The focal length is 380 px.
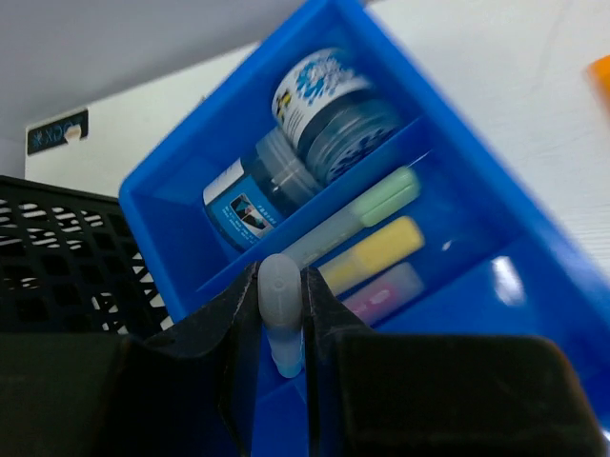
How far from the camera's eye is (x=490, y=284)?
0.755 feet

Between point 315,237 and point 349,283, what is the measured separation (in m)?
0.04

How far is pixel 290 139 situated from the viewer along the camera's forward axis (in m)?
0.23

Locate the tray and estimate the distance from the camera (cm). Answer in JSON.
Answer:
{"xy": [477, 181], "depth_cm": 18.1}

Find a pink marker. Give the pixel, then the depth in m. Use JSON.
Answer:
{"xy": [386, 290], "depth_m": 0.238}

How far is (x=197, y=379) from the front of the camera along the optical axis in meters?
0.06

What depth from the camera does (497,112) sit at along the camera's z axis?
0.24m

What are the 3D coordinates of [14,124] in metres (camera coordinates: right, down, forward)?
(-0.346, -0.132, 0.452)

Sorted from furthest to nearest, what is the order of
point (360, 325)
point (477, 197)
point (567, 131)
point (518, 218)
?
point (567, 131), point (477, 197), point (518, 218), point (360, 325)

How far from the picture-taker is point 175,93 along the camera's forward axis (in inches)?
14.25

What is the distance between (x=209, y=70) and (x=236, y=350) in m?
0.33

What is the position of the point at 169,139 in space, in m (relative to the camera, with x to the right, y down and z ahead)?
(-0.085, -0.062, 0.248)

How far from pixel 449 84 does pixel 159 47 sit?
0.857 ft

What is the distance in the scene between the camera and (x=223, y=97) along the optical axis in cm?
23.4

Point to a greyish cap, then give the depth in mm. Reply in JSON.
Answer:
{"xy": [279, 303], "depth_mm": 113}

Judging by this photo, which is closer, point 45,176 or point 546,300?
point 546,300

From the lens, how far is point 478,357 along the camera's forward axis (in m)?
0.03

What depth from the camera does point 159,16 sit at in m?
0.31

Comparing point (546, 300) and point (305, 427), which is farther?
point (305, 427)

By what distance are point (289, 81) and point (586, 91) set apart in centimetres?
17.8
